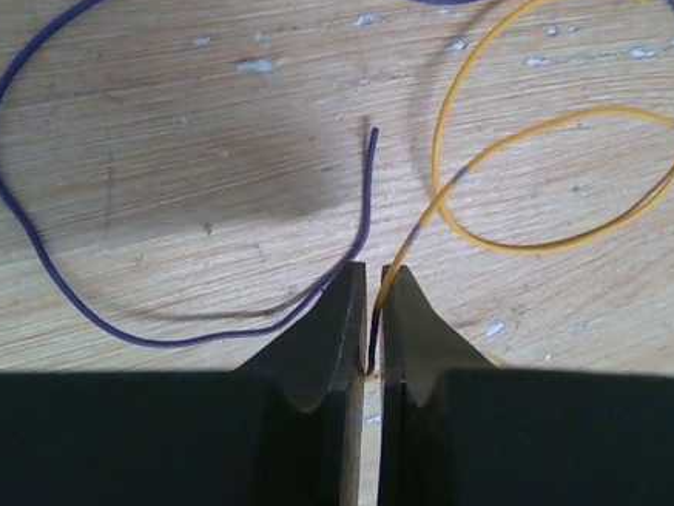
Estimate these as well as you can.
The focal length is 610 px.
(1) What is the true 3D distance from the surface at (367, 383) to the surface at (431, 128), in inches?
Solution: approx. 3.4 inches
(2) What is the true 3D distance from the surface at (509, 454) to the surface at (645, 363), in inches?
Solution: approx. 10.1 inches
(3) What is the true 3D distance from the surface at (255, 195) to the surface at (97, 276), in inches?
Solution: approx. 1.7 inches
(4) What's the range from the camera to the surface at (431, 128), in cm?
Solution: approx. 16.2 centimeters
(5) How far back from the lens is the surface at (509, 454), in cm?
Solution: approx. 3.2 centimeters
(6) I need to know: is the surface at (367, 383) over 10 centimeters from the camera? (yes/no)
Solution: yes
